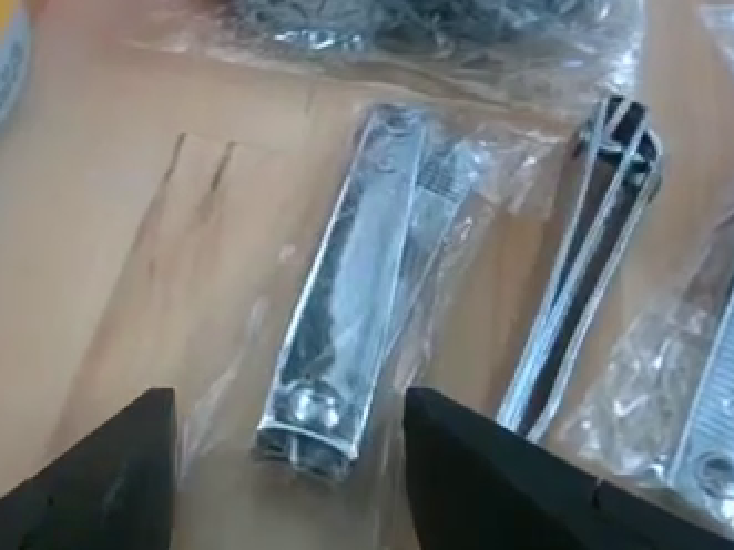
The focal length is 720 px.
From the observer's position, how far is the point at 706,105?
16.5 centimetres

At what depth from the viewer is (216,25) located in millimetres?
163

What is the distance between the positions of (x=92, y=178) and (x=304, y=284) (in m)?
0.048

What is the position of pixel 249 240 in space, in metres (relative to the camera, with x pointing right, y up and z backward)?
(-0.022, 0.006, -0.131)

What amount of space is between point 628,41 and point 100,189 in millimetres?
121

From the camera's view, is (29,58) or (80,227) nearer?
(80,227)

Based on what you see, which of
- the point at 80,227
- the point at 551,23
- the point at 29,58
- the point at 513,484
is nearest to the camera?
the point at 513,484

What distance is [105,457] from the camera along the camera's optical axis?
0.075 meters

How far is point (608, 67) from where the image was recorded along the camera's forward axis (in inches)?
6.64

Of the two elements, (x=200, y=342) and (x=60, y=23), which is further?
(x=60, y=23)

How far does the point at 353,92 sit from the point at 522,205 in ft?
0.140

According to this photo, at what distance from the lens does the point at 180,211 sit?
13.3cm

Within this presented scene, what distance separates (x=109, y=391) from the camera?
110 mm

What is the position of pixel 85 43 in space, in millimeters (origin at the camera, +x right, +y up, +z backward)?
(-64, 53, -156)

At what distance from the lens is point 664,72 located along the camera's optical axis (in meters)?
0.170

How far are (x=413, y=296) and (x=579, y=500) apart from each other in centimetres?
5.8

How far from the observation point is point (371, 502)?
10.7cm

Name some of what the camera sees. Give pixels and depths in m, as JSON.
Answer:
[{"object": "nail clipper", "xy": [340, 311], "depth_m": 0.121}]
